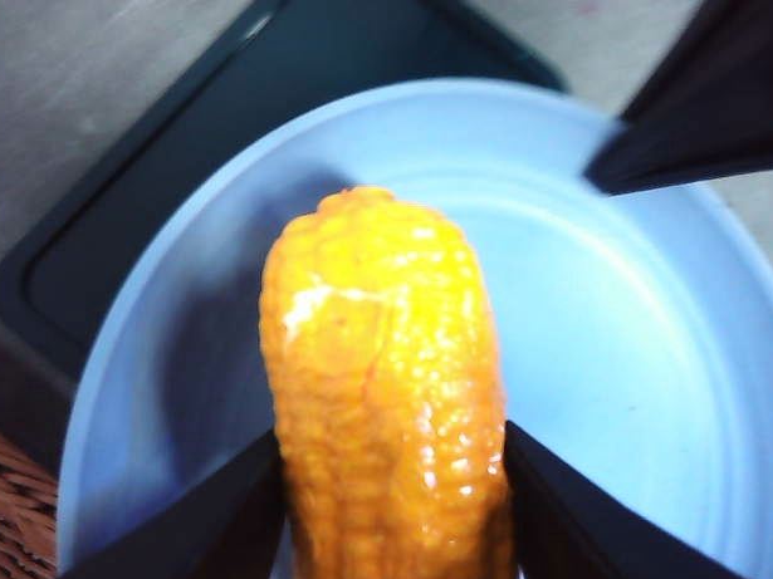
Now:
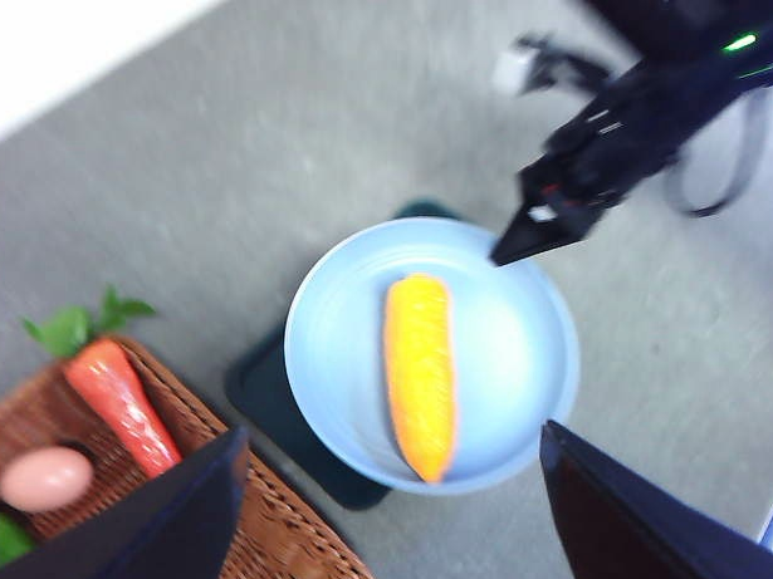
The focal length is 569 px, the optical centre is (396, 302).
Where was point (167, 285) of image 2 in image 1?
out of view
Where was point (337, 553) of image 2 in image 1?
out of view
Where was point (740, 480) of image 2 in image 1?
out of view
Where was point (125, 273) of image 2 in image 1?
out of view
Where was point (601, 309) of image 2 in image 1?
hidden
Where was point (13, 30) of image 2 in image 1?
out of view
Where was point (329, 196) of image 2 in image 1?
out of view
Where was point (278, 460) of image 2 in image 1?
hidden
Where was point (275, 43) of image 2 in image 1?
out of view
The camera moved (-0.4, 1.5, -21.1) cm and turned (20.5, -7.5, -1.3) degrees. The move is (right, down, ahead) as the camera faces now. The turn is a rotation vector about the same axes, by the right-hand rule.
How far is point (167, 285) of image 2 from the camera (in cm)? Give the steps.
Match in image 1: out of view, so can't triangulate
Estimated depth ≈ 52.9 cm
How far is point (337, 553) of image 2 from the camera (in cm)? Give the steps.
Match in image 1: out of view, so can't triangulate
Estimated depth ≈ 35.2 cm
